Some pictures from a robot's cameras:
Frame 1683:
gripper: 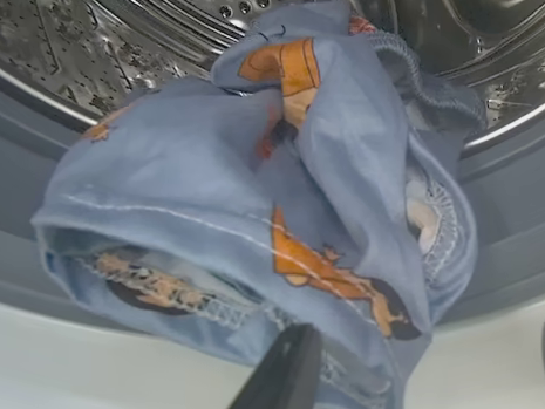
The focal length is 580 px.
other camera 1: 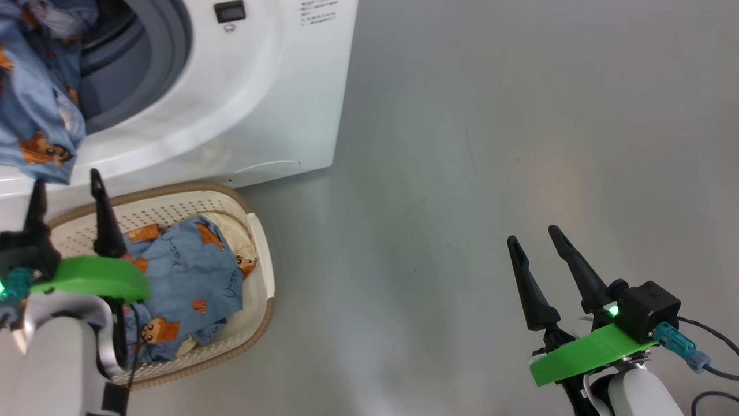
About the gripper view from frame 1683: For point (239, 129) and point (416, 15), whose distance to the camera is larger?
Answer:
point (416, 15)
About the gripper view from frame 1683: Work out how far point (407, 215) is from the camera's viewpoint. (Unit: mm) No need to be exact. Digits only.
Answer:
156
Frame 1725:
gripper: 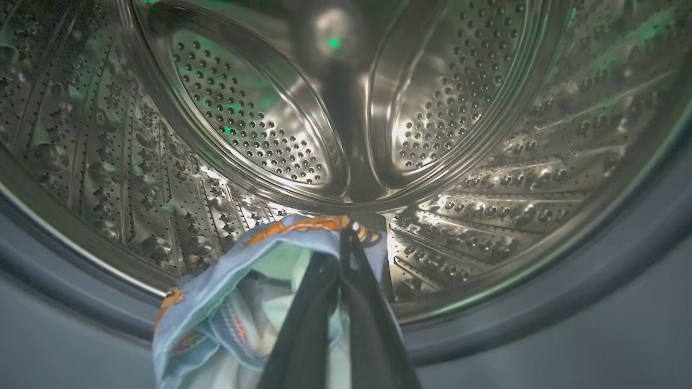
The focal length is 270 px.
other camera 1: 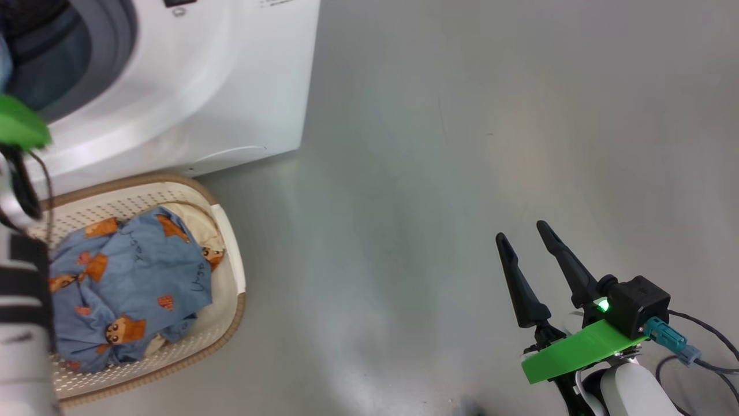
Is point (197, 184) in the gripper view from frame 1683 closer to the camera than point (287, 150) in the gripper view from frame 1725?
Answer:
Yes.
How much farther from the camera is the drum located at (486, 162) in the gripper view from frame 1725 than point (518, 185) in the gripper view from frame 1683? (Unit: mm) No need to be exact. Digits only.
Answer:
180
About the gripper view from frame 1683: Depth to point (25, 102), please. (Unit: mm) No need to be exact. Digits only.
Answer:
238
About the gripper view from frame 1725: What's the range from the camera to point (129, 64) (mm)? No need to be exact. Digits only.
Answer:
312
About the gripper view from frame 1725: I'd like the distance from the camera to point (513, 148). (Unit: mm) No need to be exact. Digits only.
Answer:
315
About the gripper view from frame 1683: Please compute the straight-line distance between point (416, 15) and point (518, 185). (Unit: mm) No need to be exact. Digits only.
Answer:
314
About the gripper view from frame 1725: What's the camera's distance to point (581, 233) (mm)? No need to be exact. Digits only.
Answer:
124
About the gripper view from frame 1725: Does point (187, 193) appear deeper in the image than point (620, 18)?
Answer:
Yes.
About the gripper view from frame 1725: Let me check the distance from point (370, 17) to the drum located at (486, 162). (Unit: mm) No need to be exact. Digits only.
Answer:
233
